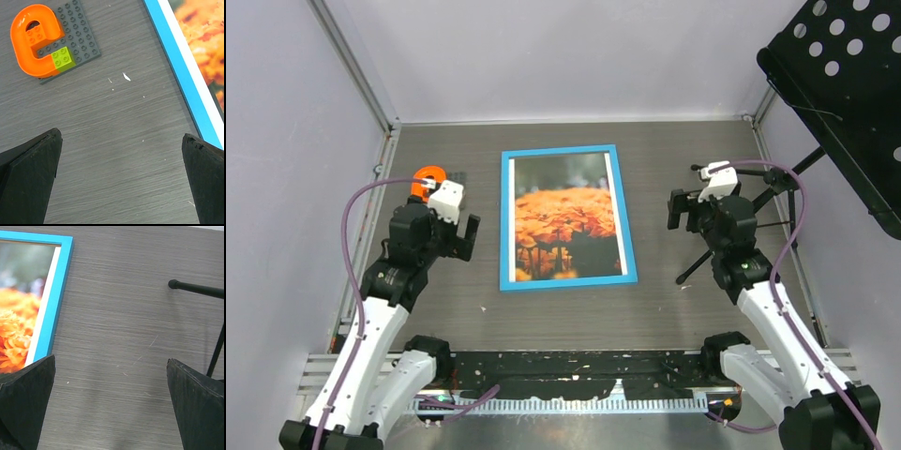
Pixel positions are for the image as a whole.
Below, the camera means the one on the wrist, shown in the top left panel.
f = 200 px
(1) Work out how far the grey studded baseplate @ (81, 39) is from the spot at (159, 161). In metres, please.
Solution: Approximately 0.254m.
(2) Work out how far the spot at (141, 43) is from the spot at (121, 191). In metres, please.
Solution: Approximately 0.253m.
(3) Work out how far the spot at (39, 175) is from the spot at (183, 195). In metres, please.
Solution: Approximately 0.255m.
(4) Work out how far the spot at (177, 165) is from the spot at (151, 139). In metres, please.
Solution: Approximately 0.056m.
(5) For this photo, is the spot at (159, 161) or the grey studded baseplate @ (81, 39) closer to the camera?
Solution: The spot at (159, 161) is in front.
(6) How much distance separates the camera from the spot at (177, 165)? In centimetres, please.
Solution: Roughly 30.8cm.
